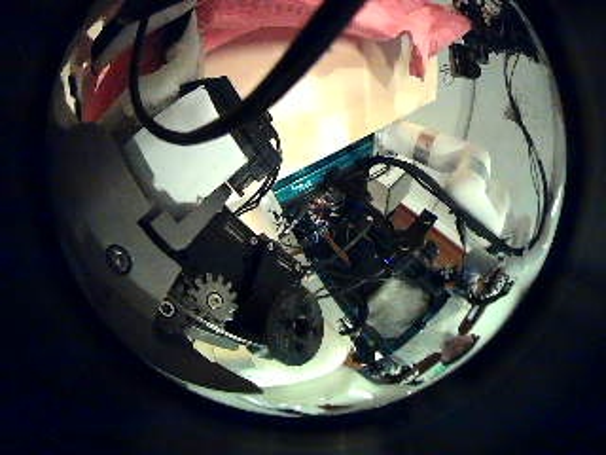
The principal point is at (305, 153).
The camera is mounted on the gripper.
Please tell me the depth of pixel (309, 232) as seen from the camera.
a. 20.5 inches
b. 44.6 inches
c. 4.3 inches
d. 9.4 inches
a
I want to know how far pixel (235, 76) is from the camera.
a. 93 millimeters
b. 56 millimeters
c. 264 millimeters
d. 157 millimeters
d
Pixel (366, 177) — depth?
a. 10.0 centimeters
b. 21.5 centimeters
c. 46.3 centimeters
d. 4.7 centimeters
c
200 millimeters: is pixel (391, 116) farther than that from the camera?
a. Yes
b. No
a
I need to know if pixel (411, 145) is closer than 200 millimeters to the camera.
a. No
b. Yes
a
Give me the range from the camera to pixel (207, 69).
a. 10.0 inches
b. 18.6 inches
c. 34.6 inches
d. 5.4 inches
d
